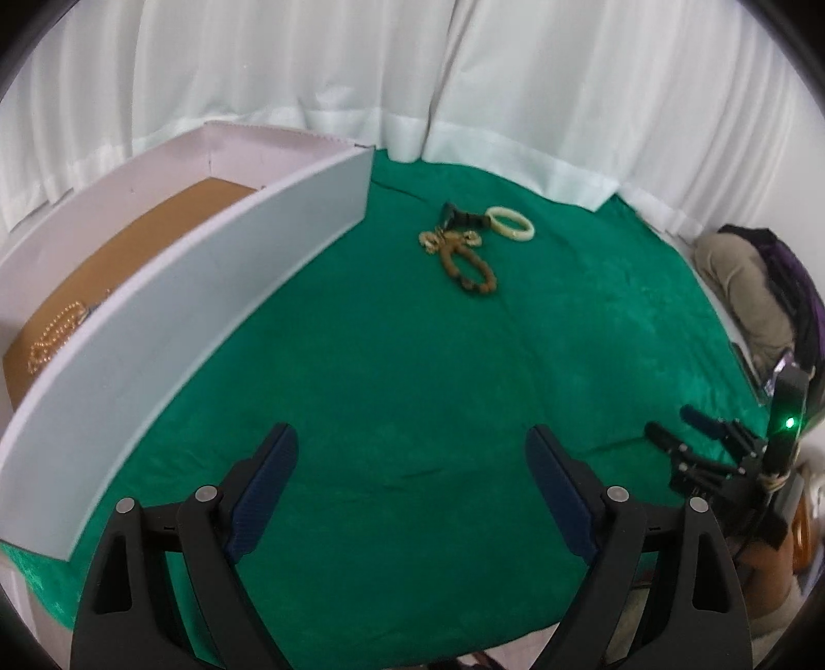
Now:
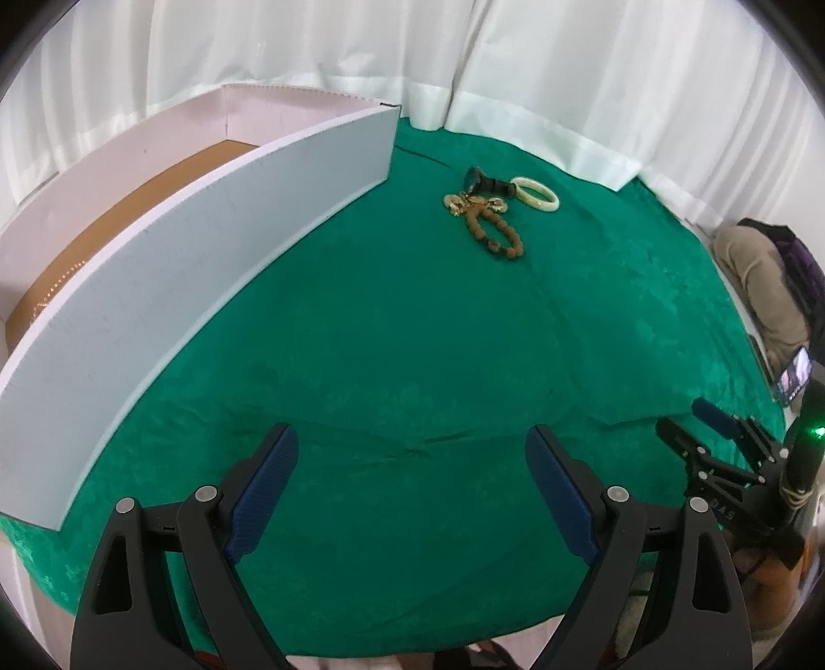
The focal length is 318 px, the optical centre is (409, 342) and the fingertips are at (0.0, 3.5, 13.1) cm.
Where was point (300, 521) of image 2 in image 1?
[290, 550]
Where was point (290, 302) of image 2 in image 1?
[275, 349]
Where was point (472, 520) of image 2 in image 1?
[448, 547]
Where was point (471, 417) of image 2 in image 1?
[445, 453]
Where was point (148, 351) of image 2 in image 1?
[146, 398]
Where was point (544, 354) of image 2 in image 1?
[516, 388]
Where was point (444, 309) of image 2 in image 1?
[419, 350]
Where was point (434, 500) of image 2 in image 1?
[412, 530]
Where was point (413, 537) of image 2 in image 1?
[393, 563]
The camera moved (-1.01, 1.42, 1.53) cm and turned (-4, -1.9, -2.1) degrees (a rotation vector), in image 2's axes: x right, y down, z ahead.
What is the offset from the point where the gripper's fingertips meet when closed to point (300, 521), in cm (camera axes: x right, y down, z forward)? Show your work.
Same point in image 1: (290, 550)
Lens distortion: too large to triangulate
Depth by eye ≈ 13.8 cm
Right of the camera ≈ -5.6 cm
Down from the camera ≈ 9.2 cm
Offset = (right, down, depth) − fingertips = (-5.6, 9.2, 13.8) − (0.0, 3.5, 13.1) = (-5.6, 5.7, 0.7) cm
Between the fingers? no
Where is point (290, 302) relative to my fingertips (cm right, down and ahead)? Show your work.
Same point in image 1: (275, 349)
Lens distortion: too large to triangulate
Depth by eye ≈ 21.6 cm
Right of the camera ≈ -8.6 cm
Down from the camera ≈ -2.9 cm
Offset = (right, down, depth) − fingertips = (-8.6, -2.9, 21.6) − (0.0, 3.5, 13.1) = (-8.6, -6.4, 8.5) cm
Between the fingers? no
